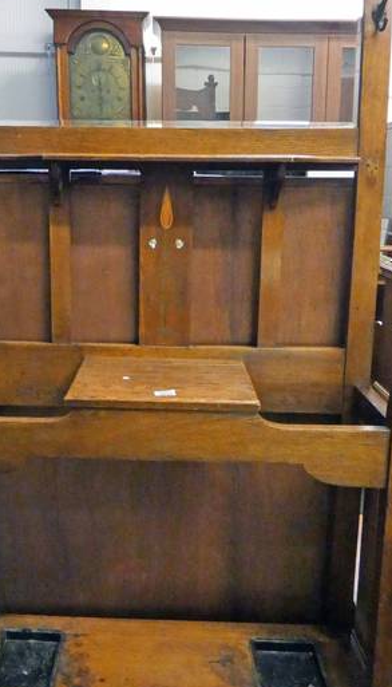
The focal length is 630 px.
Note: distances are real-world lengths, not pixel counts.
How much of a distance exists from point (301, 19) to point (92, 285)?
931mm

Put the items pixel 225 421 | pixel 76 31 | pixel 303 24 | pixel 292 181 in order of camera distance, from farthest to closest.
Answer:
1. pixel 76 31
2. pixel 303 24
3. pixel 292 181
4. pixel 225 421

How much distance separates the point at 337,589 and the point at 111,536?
1.91 ft

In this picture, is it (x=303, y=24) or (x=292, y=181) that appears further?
(x=303, y=24)

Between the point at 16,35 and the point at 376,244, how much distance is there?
3.50 feet

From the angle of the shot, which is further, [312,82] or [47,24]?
[47,24]

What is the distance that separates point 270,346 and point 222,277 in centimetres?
20

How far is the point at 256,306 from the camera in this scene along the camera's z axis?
1491 mm

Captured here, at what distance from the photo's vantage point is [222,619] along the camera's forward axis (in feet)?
5.49

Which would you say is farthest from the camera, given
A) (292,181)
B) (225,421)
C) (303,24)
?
(303,24)

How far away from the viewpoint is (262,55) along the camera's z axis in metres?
1.87

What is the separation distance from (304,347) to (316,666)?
2.44 ft

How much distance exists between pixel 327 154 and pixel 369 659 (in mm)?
1108

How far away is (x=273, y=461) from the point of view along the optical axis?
121 cm

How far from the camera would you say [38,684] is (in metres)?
1.43

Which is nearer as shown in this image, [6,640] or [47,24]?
[6,640]

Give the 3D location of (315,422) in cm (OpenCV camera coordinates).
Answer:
(29, 19, 156)

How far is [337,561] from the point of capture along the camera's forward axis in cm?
161

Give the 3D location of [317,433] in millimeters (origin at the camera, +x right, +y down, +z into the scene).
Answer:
(227, 166, 1200)

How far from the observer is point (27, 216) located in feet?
4.76

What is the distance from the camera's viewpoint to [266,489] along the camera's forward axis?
1.60 meters

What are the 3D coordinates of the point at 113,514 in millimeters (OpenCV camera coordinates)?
(-212, 433, 1625)

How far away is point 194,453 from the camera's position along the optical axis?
1.22 metres
